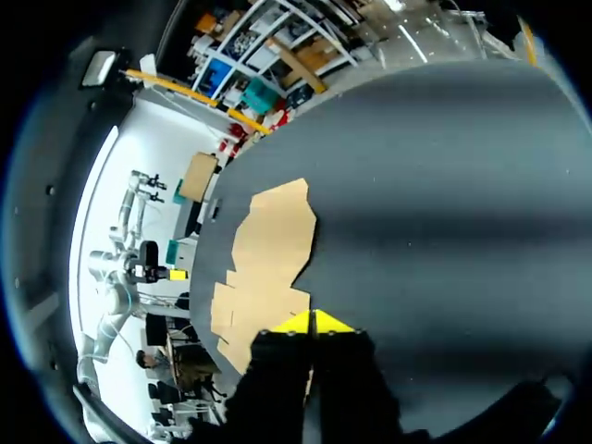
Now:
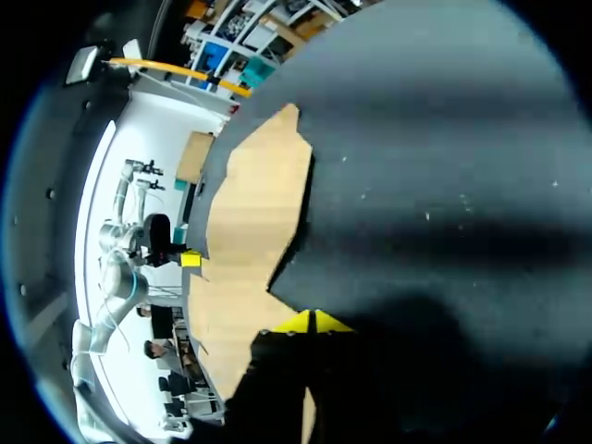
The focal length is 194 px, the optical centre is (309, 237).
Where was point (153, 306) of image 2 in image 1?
[149, 316]
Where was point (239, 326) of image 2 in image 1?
[267, 311]
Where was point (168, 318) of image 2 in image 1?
[163, 329]
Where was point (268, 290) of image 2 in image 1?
[292, 287]
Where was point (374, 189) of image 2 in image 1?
[342, 242]
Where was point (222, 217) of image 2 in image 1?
[249, 243]
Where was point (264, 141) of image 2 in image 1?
[283, 197]
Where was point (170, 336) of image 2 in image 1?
[164, 344]
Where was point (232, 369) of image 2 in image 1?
hidden
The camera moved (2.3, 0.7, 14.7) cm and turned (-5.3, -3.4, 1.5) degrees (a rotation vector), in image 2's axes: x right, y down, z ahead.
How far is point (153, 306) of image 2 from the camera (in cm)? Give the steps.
Same point in image 1: (149, 316)
Lens distortion: too large to triangulate
Depth ≈ 138.2 cm
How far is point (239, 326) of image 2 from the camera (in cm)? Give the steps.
Same point in image 1: (267, 311)
Lens distortion: too large to triangulate
Depth ≈ 17.5 cm
